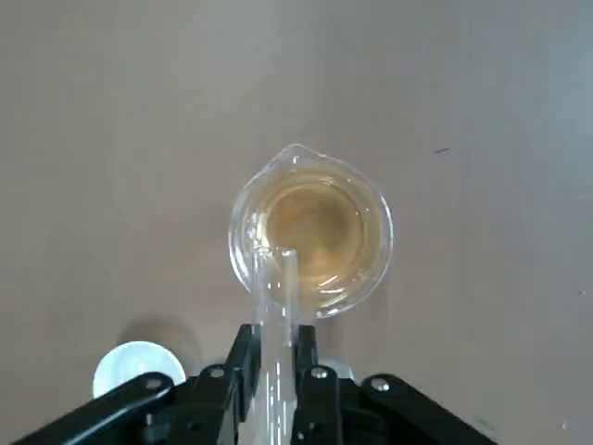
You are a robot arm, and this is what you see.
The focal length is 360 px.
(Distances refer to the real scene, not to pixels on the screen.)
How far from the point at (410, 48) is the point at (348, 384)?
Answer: 24.5 cm
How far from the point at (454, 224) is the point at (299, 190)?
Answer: 11.8 cm
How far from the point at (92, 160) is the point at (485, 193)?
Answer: 29.6 cm
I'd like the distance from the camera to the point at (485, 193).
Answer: 26.5 cm
